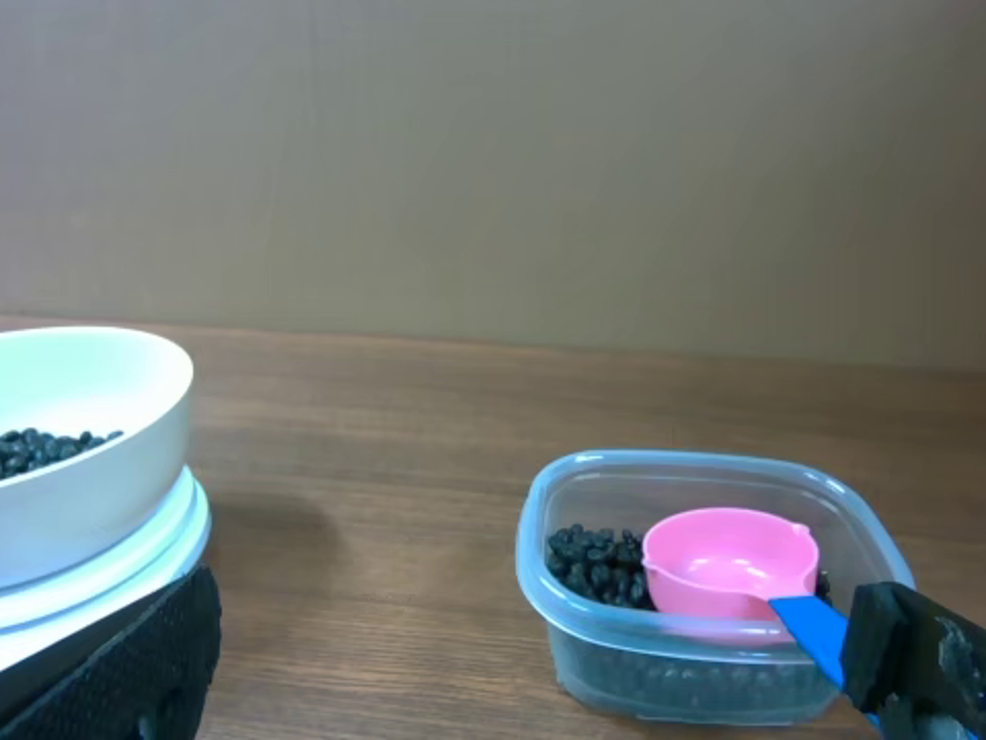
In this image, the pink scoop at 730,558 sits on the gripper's right.
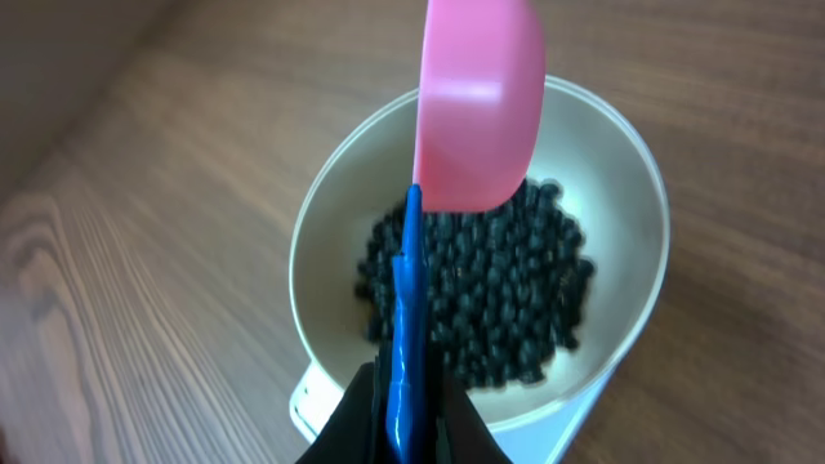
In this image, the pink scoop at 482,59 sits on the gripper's right.
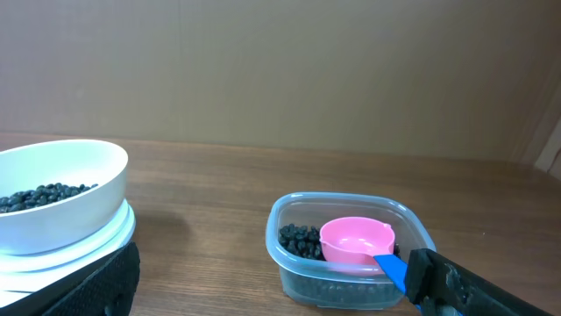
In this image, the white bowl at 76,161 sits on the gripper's left.
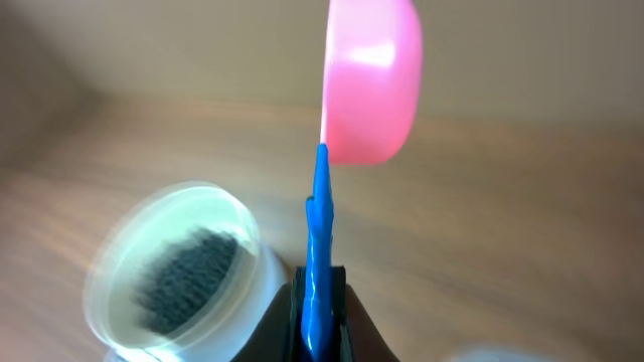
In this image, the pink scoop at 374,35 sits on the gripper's right.
